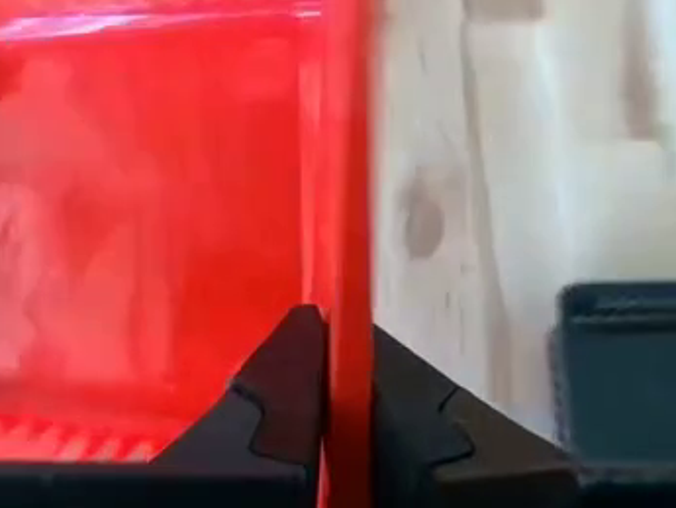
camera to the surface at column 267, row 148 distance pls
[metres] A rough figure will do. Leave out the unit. 0.20
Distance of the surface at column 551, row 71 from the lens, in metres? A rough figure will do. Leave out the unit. 0.31
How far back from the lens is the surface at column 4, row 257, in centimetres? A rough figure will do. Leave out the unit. 22
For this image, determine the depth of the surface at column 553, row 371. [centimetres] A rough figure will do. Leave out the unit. 29
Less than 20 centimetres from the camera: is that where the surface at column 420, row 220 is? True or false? False.
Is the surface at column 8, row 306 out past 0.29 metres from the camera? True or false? False.
